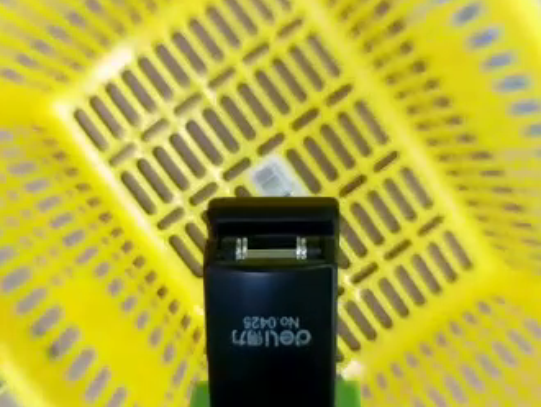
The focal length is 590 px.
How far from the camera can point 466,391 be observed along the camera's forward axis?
322mm

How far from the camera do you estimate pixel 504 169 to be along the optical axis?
29.7 centimetres

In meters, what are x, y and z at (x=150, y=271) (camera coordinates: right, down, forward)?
(-0.078, 0.043, 0.376)

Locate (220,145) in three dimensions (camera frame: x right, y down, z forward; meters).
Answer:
(-0.032, -0.038, 0.384)

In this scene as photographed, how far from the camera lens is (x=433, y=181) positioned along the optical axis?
389 millimetres

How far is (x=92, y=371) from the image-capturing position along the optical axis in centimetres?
25.2

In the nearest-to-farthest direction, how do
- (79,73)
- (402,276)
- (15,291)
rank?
(15,291) → (79,73) → (402,276)

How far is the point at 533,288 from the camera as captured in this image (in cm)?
34.5

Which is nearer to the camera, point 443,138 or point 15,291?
point 15,291

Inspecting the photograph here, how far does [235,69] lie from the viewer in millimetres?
378

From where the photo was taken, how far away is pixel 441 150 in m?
0.361

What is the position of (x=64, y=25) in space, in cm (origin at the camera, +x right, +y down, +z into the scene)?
(-11.0, -9.6, 29.7)

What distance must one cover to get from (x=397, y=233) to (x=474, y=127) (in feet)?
0.377

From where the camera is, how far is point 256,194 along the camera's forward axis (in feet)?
1.265

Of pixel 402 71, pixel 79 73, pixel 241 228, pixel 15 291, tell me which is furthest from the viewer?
pixel 79 73

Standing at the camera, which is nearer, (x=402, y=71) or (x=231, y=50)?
(x=402, y=71)

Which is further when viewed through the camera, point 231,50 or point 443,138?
point 231,50

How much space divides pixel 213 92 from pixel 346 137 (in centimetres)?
9.1

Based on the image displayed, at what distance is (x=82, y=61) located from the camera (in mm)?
355

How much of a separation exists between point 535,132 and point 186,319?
9.54 inches

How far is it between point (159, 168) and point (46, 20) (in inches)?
5.22

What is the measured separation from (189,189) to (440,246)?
0.174m

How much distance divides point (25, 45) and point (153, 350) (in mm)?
178
